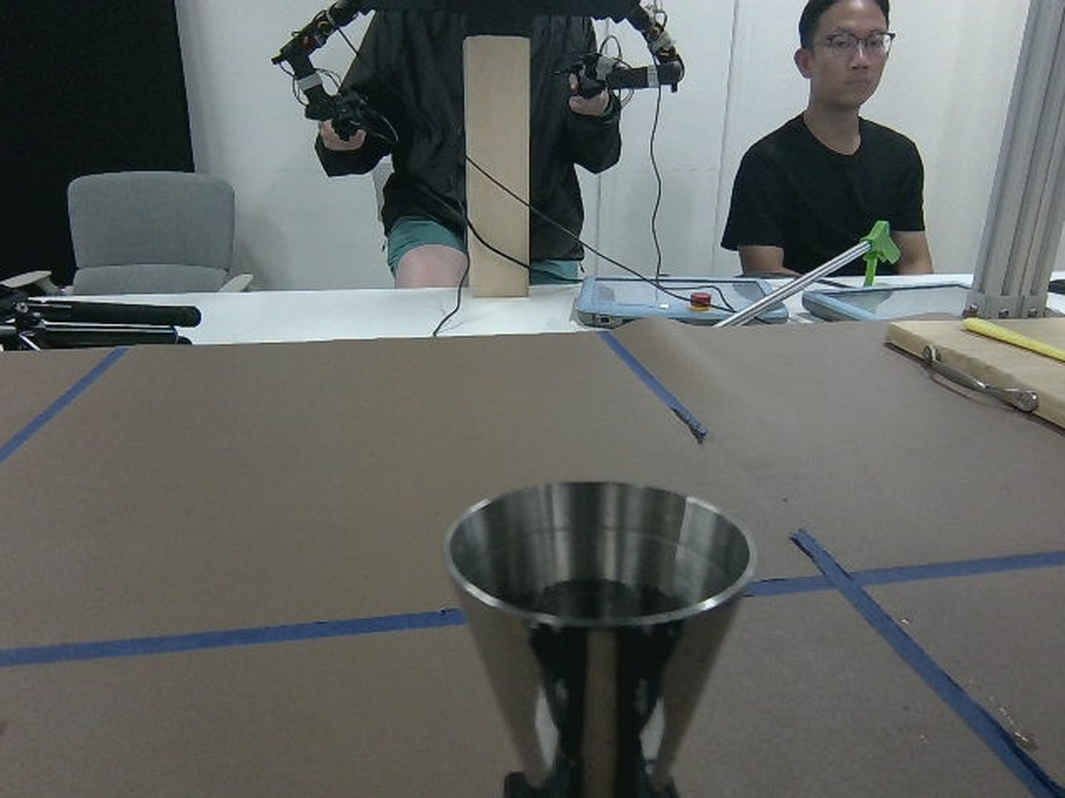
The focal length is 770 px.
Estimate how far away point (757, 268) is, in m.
1.76
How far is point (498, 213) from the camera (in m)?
1.24
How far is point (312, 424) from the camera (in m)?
0.48
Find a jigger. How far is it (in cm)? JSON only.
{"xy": [596, 589], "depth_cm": 17.8}
